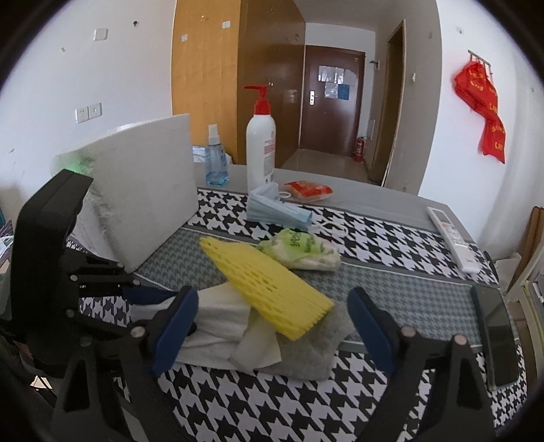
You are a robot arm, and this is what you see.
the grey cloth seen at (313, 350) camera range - 146mm
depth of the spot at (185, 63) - 1067mm
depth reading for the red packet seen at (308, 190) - 355mm
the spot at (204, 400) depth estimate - 113mm
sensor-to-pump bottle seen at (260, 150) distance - 320mm
